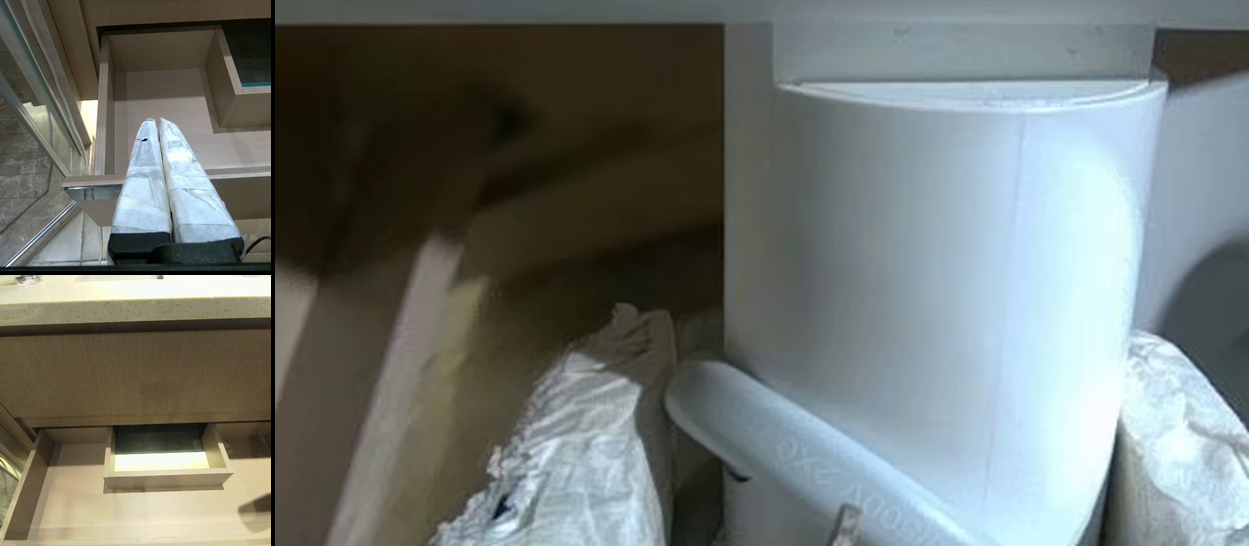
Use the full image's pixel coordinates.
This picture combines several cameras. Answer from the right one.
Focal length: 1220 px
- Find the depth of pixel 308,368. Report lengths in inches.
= 25.0
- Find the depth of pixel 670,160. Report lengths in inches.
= 21.7
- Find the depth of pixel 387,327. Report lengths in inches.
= 22.7
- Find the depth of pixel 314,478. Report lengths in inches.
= 22.3
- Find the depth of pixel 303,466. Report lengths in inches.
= 22.8
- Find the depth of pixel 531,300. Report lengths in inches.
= 28.3
